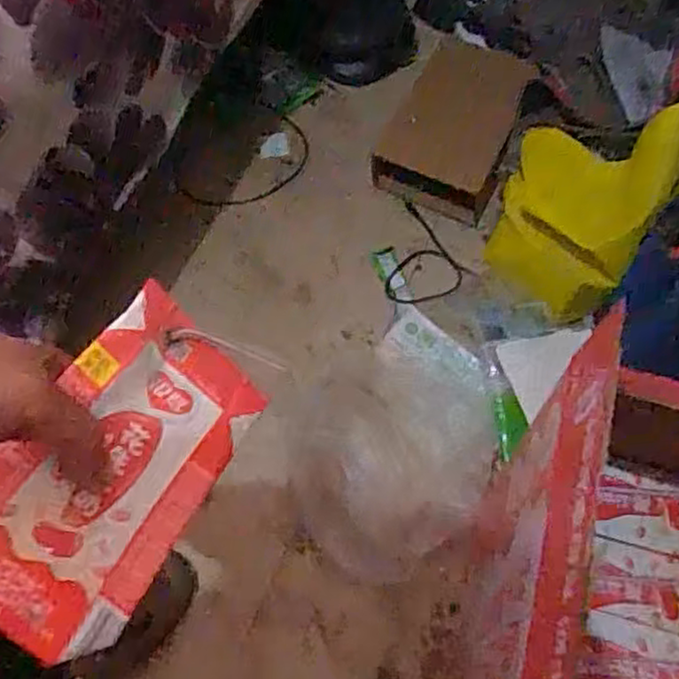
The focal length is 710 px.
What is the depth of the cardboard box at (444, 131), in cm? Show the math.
Endpoints: (484, 48), (420, 204)
Physical size ≈ 20.5 cm
Size in pixels = √((484 - 420)² + (204 - 48)²) = 169 px
Distance = focal length × physical size / size in pixels = 710 × 20.5 / 169 = 86.1 cm
